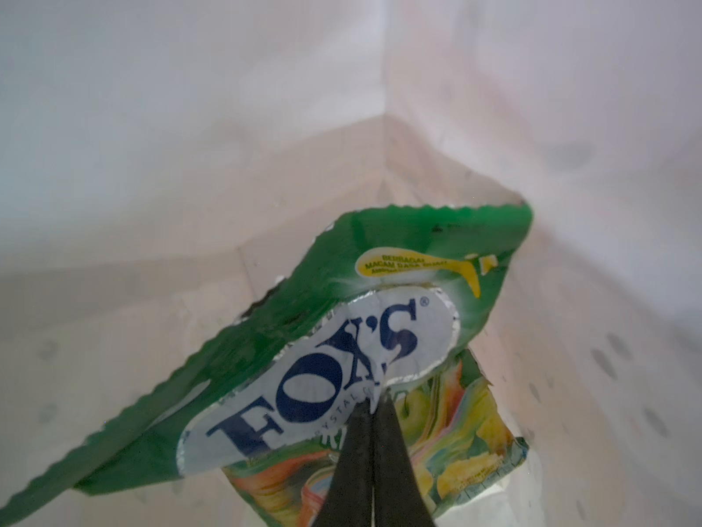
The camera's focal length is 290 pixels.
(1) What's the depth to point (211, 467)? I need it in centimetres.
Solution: It's roughly 9.2 centimetres from the lens.
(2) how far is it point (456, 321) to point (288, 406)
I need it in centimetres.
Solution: About 5.6 centimetres, straight-line.
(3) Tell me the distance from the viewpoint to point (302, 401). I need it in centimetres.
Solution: 9.0 centimetres from the camera.
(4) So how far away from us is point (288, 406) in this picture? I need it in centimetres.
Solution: About 9.0 centimetres from the camera.
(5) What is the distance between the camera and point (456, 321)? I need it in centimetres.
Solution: It's roughly 9.2 centimetres from the lens.
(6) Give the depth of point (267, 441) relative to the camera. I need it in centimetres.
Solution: Roughly 9.1 centimetres.
